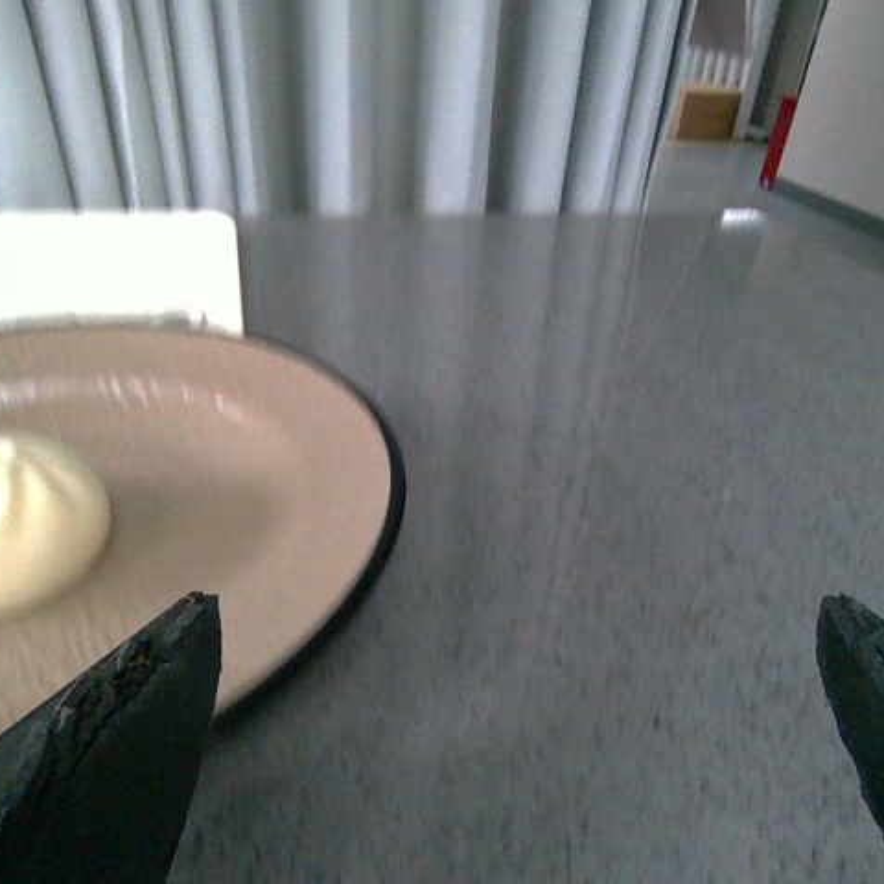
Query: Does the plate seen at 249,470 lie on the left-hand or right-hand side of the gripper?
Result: Left
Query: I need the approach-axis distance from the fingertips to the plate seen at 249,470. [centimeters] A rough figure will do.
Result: Around 14 cm
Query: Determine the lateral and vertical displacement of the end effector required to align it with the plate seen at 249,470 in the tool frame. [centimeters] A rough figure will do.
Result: 8 cm left, 6 cm down
